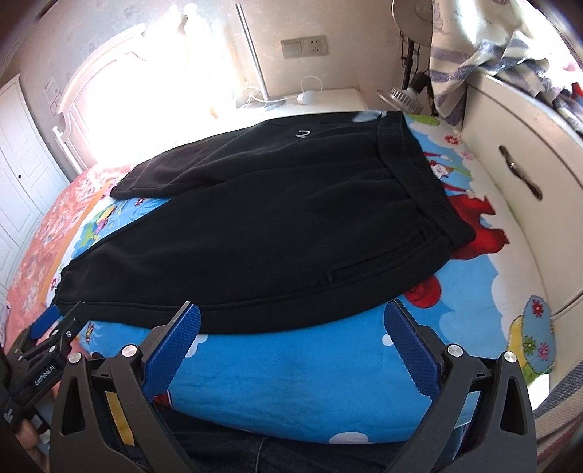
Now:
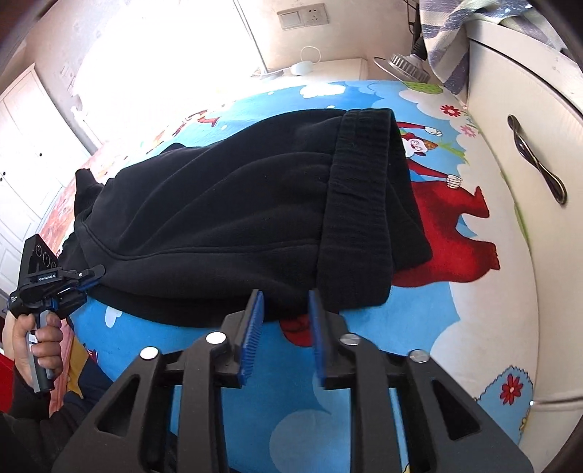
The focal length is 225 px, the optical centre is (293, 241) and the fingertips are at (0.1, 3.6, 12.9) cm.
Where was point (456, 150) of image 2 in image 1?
[464, 171]
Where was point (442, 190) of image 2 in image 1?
[466, 200]
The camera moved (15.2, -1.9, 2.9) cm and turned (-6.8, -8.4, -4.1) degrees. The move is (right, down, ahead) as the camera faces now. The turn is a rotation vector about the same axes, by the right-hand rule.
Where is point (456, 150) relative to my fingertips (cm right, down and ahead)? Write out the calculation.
Match in image 1: (464, 171)
Lens distortion: too large to triangulate
Depth by eye ≈ 20.4 cm
Right of the camera ≈ 19.9 cm
Down from the camera ≈ -11.2 cm
From the fingertips = (right, down, depth) − fingertips = (19.9, -11.2, 20.4) − (0.1, 3.6, 12.9) = (19.8, -14.8, 7.5) cm
Is that point where the fingertips would close? no
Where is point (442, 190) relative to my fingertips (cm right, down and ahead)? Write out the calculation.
Match in image 1: (466, 200)
Lens distortion: too large to triangulate
Depth by eye ≈ 18.1 cm
Right of the camera ≈ 14.6 cm
Down from the camera ≈ -5.0 cm
From the fingertips = (right, down, depth) − fingertips = (14.6, -5.0, 18.1) − (0.1, 3.6, 12.9) = (14.5, -8.6, 5.2) cm
Is that point where the fingertips would close? no
